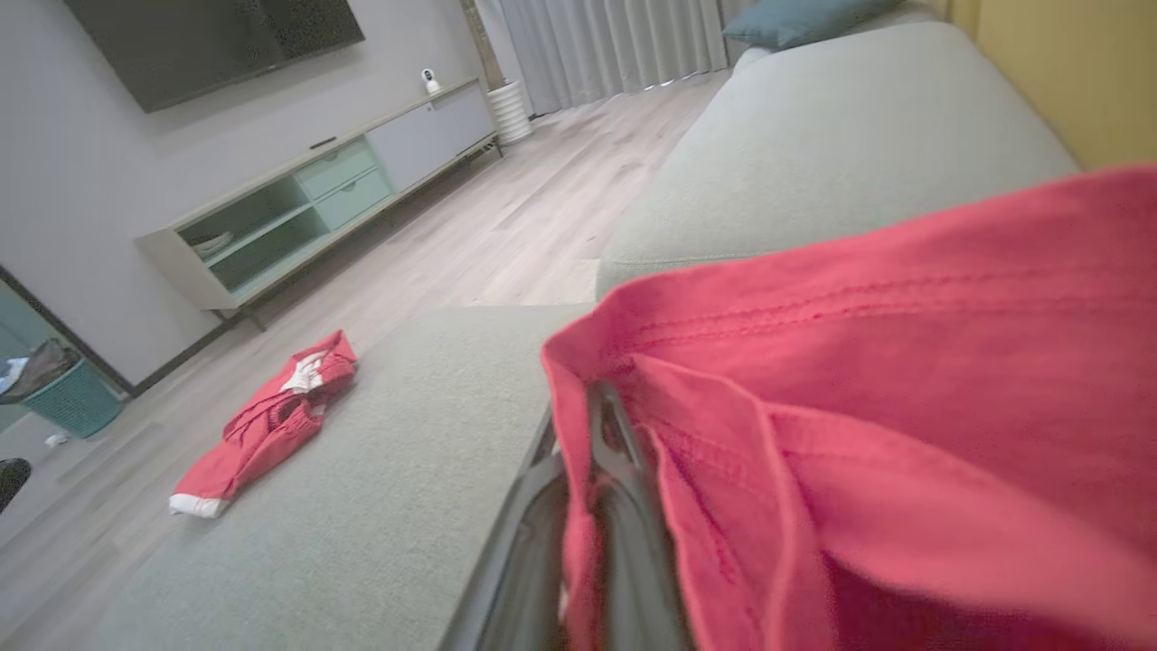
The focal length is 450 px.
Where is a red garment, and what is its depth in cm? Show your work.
Location: (275, 423)
Edge pixels: (186, 512), (350, 348)
Apparent size = √((350 - 186)² + (512 - 348)²) = 232 px
Actual size ≈ 23.1 cm
Distance = focal length · actual size / apparent size = 450 · 23.1 / 232 = 44.8 cm
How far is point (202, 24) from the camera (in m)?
1.789
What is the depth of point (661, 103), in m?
2.809
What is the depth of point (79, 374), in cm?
156.4
